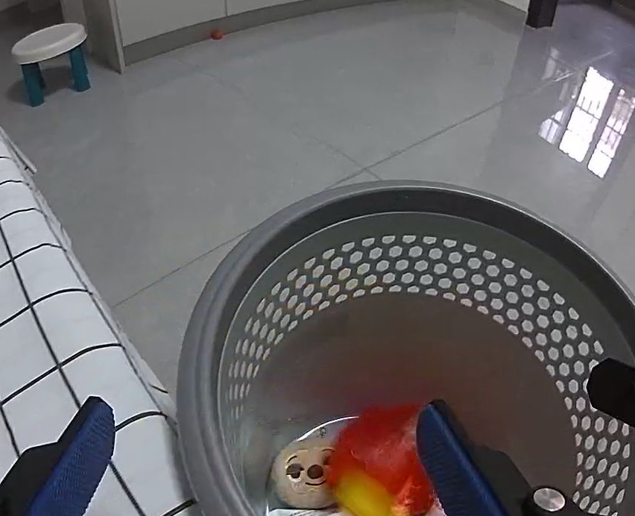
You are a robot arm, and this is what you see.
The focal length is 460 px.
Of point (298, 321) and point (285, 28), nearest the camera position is point (298, 321).
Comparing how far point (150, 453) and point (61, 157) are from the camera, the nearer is point (150, 453).
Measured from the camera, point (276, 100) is 124.6 centimetres away.
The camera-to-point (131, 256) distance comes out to 83.5 centimetres.
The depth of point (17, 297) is 21.9 centimetres.
